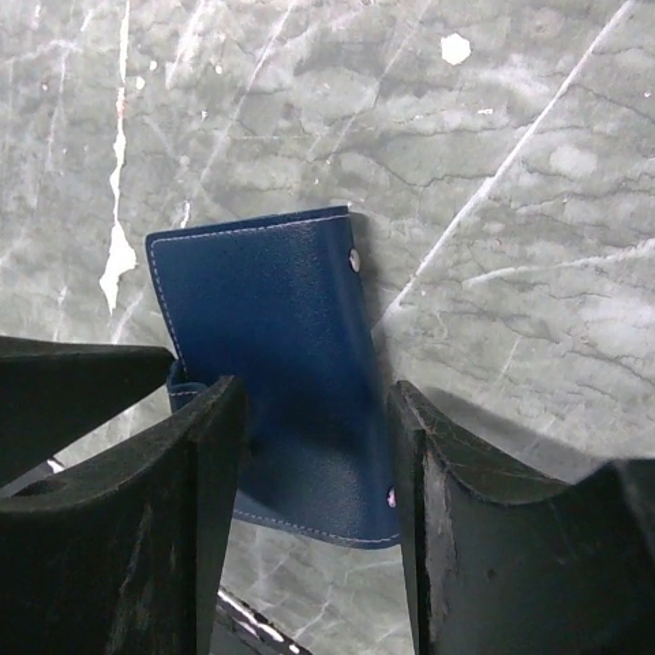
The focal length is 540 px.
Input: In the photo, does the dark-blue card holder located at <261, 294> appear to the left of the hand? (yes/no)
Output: yes
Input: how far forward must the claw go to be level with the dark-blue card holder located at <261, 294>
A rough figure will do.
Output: Roughly 1 inch.
